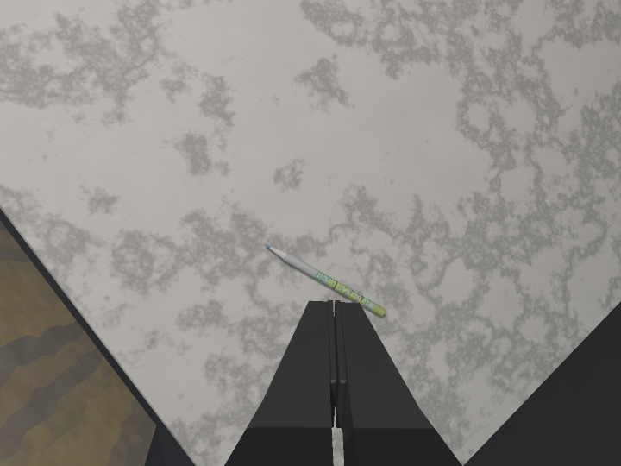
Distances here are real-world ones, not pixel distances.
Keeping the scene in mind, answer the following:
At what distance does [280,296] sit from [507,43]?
1.357ft

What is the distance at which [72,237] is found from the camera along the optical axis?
31.8 cm

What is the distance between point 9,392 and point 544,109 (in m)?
0.987

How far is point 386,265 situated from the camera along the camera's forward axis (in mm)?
395

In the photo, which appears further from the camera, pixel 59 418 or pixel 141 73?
pixel 59 418

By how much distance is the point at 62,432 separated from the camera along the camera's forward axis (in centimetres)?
74.5

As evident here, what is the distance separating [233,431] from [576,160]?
515 mm

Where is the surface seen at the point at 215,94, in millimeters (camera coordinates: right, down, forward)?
(-92, -134, 358)

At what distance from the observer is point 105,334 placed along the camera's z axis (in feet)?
1.051

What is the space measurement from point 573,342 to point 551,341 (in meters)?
0.035

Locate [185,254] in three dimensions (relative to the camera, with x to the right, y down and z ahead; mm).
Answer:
(-116, 20, 342)

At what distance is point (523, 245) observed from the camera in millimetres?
445

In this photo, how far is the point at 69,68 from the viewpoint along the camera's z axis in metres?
0.325

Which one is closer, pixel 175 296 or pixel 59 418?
pixel 175 296

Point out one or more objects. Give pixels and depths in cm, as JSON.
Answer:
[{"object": "pen", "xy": [329, 281], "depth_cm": 36.7}]

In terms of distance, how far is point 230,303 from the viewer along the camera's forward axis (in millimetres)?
350

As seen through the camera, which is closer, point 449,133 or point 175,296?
point 175,296

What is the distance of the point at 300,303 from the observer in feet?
1.207
